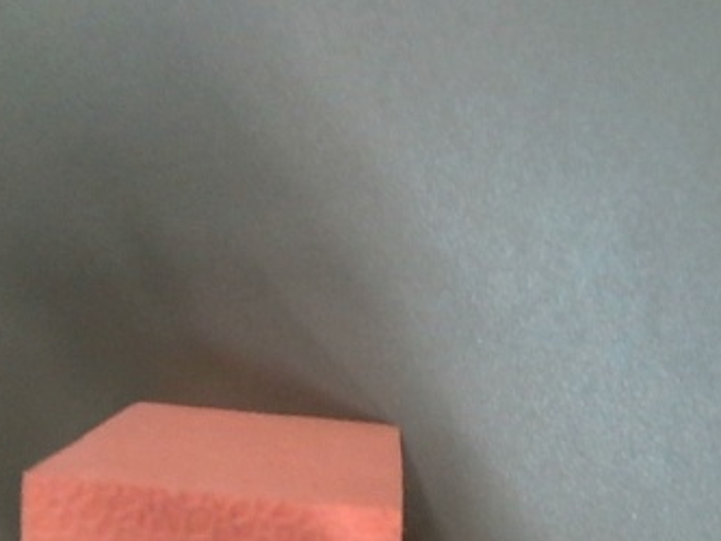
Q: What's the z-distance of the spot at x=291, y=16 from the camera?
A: 18.0 centimeters.
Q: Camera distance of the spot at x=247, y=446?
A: 15.0 centimeters.
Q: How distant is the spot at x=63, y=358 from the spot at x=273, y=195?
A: 5.9 centimeters.
